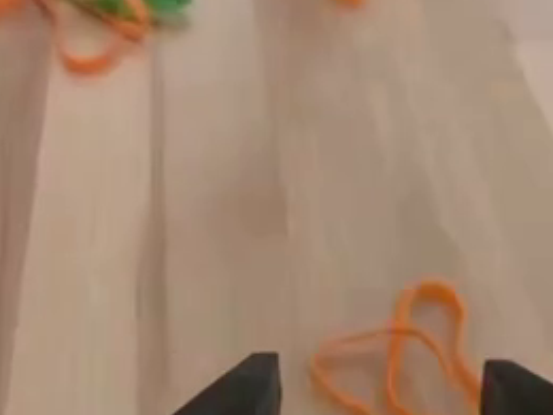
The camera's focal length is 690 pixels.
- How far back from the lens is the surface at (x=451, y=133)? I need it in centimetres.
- about 32.1 centimetres
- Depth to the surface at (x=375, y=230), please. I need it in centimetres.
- about 27.2 centimetres
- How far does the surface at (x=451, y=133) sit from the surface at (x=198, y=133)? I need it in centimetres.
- about 11.8 centimetres
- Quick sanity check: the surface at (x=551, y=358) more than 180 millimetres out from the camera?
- yes
